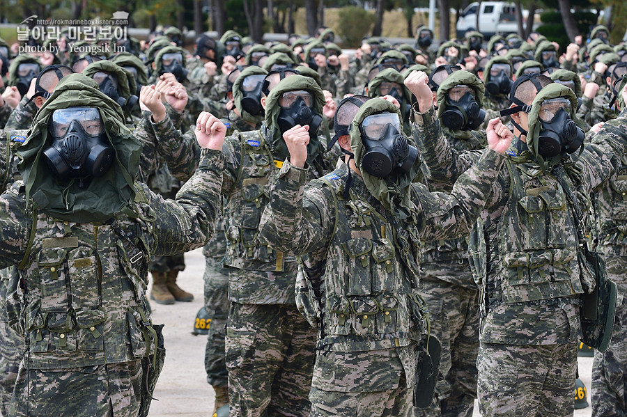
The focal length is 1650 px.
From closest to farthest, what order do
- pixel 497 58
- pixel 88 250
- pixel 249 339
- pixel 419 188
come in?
1. pixel 88 250
2. pixel 419 188
3. pixel 249 339
4. pixel 497 58

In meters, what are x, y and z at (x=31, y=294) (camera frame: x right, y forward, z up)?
(-1.32, 7.73, -0.40)

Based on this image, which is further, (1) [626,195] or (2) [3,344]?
(1) [626,195]

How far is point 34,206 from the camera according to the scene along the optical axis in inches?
296

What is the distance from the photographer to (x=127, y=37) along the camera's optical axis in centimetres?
3697

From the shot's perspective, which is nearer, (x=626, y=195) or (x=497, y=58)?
(x=626, y=195)

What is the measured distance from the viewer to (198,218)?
8.67 m

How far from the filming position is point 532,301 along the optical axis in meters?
10.5

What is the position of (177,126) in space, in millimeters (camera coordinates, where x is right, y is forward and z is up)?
(-920, 11195, 558)

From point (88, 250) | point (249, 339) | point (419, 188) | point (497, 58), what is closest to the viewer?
point (88, 250)

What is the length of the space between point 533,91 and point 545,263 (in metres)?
1.58

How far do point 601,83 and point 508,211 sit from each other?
14781 millimetres

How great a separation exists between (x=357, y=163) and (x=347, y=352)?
1033mm

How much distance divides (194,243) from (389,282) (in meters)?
1.14

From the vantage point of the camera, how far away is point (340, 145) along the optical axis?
31.2ft

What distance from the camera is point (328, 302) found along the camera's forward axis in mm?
8961

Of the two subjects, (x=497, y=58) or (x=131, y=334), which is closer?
(x=131, y=334)

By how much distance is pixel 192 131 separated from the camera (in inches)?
534

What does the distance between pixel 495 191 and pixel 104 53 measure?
15819 mm

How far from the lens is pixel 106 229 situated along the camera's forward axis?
309 inches

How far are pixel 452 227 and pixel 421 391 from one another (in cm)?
97

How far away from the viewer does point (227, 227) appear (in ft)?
39.7

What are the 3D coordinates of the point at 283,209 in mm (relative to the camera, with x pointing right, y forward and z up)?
(-148, 8242, -3)
